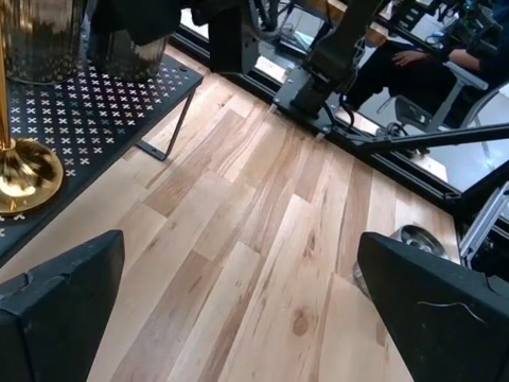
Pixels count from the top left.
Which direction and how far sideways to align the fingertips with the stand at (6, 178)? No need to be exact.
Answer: 14 cm left
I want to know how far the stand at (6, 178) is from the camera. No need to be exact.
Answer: around 21 cm
